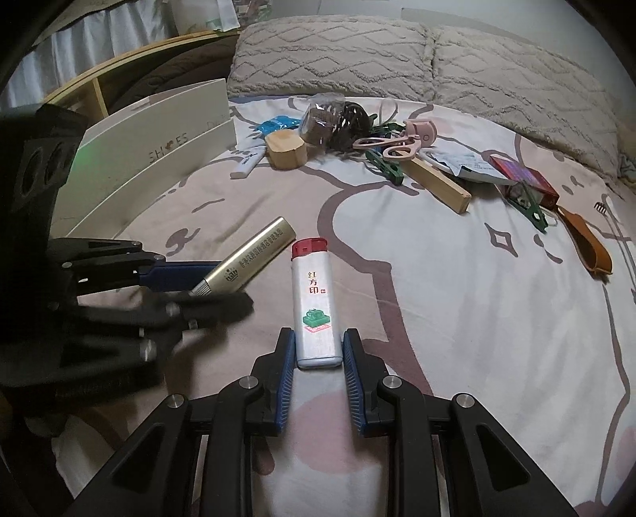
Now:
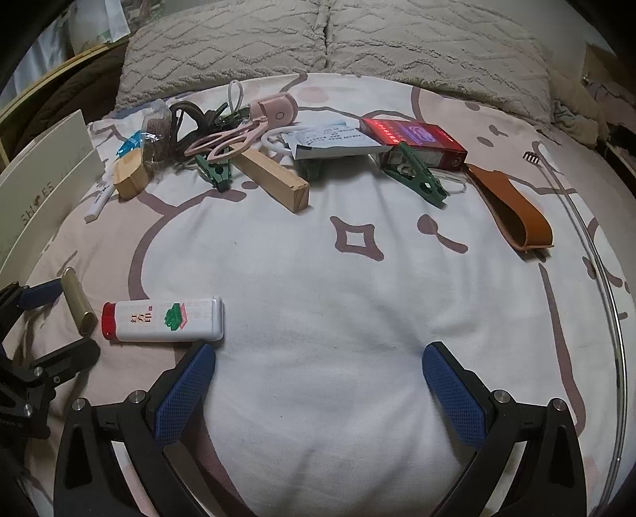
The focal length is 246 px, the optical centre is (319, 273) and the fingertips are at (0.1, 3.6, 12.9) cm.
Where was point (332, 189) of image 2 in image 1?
[479, 204]
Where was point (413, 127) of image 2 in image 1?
[523, 169]
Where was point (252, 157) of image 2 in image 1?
[422, 165]
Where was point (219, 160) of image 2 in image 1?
[392, 159]
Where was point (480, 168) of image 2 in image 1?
[566, 210]
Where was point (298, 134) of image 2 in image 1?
[443, 156]
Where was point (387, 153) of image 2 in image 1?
[511, 187]
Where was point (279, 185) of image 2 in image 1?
[450, 191]
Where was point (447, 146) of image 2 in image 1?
[547, 189]
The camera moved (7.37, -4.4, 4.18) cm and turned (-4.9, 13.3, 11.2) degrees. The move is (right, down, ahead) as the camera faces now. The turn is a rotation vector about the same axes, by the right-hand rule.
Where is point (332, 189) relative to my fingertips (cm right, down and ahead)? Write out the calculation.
Match in image 1: (479, 204)
Lens distortion: too large to triangulate
Depth ≈ 15.7 cm
Right of the camera ≈ 0.9 cm
Down from the camera ≈ -5.6 cm
From the fingertips = (right, down, depth) − fingertips = (0.9, -5.6, 15.7) − (0.1, 3.6, 12.9) = (0.8, -9.2, 2.8) cm
Would the fingertips close on that exact spot? no
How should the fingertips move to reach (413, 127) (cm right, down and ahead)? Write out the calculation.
Match in image 1: (523, 169)
Lens distortion: too large to triangulate
Depth ≈ 18.4 cm
Right of the camera ≈ 8.5 cm
Down from the camera ≈ -13.4 cm
From the fingertips = (right, down, depth) − fingertips = (8.5, -13.4, 18.4) − (0.1, 3.6, 12.9) = (8.4, -17.0, 5.5) cm
Would the fingertips close on that exact spot? no
